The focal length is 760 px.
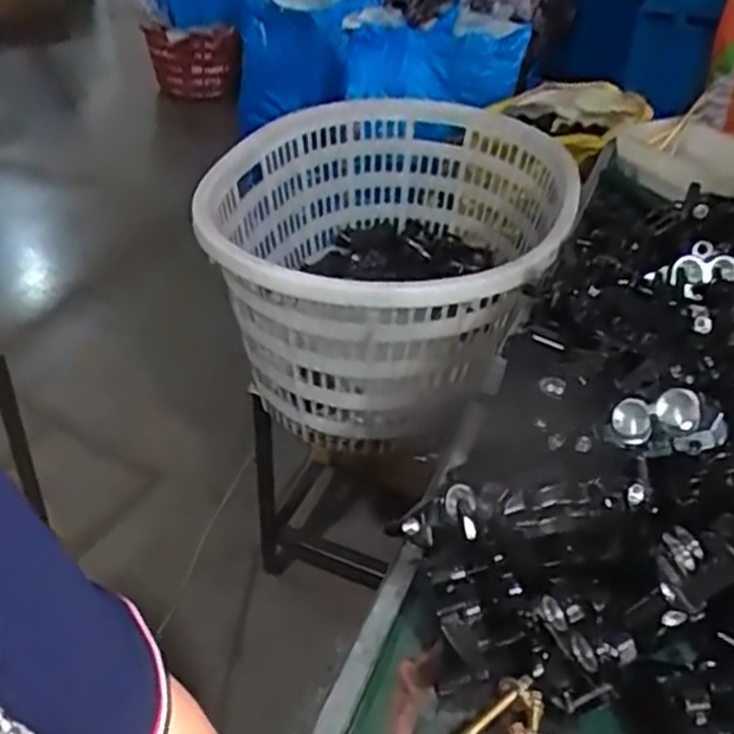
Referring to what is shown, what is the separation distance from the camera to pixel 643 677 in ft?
1.592

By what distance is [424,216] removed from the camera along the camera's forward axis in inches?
59.13

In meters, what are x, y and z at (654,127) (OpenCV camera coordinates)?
(0.441, -0.369, 1.167)

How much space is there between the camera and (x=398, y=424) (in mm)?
1036

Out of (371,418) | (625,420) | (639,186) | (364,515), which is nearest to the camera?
(625,420)

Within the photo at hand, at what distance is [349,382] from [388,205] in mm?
625

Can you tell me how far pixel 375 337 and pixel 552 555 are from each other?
42.5 cm

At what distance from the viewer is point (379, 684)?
1.659 feet

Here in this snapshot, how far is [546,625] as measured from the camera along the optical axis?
1.735ft

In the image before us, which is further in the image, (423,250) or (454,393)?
(423,250)

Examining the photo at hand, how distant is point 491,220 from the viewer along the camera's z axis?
1428 millimetres

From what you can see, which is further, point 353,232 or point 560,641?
point 353,232

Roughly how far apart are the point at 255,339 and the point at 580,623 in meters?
0.619

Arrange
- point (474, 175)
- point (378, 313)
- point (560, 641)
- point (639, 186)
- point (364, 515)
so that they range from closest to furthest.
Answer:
point (560, 641) → point (378, 313) → point (639, 186) → point (474, 175) → point (364, 515)

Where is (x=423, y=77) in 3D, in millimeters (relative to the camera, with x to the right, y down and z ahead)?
(132, -677, 1776)

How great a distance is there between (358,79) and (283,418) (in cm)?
93.6

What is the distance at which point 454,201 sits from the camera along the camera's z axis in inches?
58.89

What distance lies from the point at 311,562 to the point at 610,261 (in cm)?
96.3

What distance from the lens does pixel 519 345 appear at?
733mm

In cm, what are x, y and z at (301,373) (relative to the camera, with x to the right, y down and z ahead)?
(-8.5, 0.8, 98.0)

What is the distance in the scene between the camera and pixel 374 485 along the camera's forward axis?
1.656 m

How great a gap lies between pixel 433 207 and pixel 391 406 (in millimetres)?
617

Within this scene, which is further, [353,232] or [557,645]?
[353,232]
